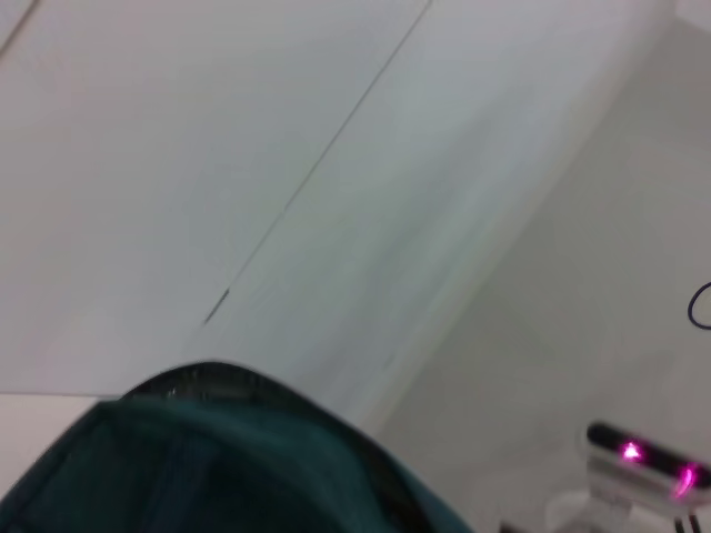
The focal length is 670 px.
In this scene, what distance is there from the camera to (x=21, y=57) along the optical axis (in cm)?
39.7

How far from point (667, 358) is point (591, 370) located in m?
0.17

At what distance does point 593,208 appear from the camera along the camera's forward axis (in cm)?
166.3

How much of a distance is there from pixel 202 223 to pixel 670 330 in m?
1.31

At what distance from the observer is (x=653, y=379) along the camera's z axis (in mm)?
1568

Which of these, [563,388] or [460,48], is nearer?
[460,48]

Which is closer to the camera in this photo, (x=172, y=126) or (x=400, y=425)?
(x=172, y=126)

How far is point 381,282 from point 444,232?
0.608 ft

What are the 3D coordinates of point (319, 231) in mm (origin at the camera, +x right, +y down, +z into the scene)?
(-35, -46, 818)

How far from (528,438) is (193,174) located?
1273 mm

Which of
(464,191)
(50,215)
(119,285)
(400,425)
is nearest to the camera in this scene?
(50,215)

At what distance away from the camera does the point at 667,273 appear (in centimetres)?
159.8

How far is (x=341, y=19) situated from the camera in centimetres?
61.6

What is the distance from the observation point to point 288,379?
3.318 feet

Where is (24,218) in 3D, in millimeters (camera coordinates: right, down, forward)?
(-220, -35, 466)

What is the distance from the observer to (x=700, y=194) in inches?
63.55

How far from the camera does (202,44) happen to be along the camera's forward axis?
19.74 inches

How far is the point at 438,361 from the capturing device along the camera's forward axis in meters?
1.70

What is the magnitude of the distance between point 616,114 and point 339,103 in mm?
1217

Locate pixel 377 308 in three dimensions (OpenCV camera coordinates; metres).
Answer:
(0.049, 0.066, 1.149)

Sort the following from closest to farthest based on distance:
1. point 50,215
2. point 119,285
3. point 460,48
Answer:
point 50,215
point 119,285
point 460,48

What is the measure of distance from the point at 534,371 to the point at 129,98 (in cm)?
135.7
